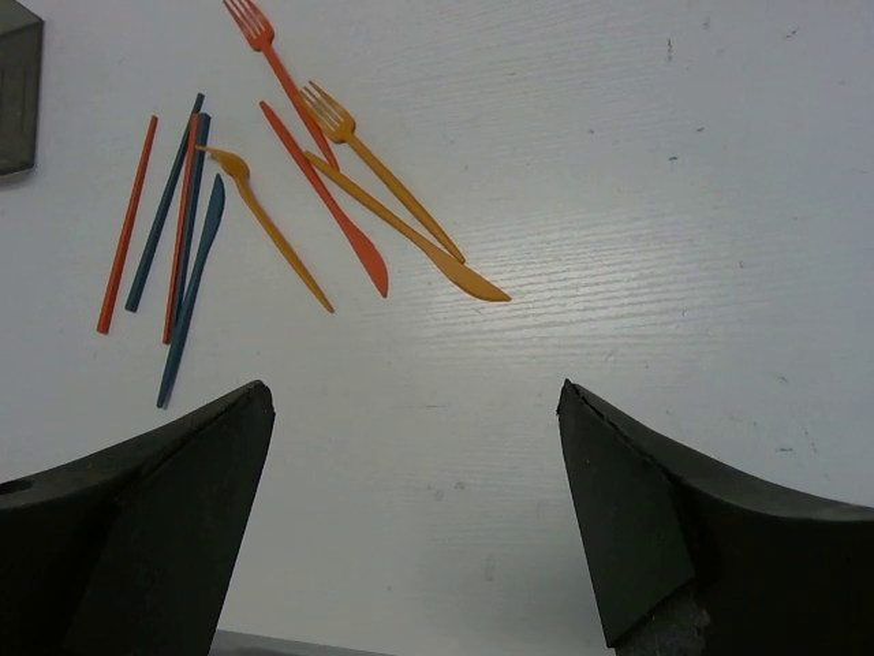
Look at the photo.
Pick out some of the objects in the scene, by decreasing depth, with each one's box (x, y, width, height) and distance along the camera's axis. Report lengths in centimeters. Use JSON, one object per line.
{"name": "red stick", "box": [97, 115, 61, 220], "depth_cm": 44.1}
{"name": "blue stick", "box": [124, 93, 81, 219], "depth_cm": 43.2}
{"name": "blue stick", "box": [173, 113, 37, 212], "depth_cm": 42.8}
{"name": "orange fork", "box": [223, 0, 116, 169], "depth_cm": 42.4}
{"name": "blue knife", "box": [157, 174, 68, 235], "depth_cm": 41.8}
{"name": "orange spoon", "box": [197, 146, 138, 167], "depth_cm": 41.6}
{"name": "orange spoon", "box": [259, 101, 130, 197], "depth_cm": 37.1}

